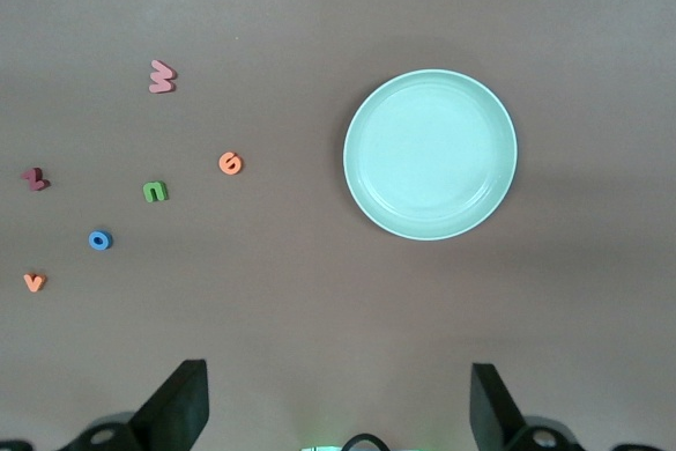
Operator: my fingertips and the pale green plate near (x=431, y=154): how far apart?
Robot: 39.7 cm from the fingertips.
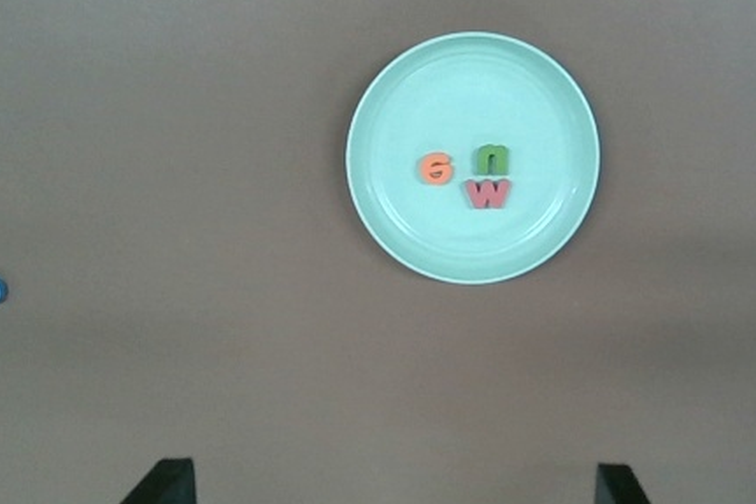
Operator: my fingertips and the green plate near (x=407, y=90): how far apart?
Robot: 41.2 cm from the fingertips.
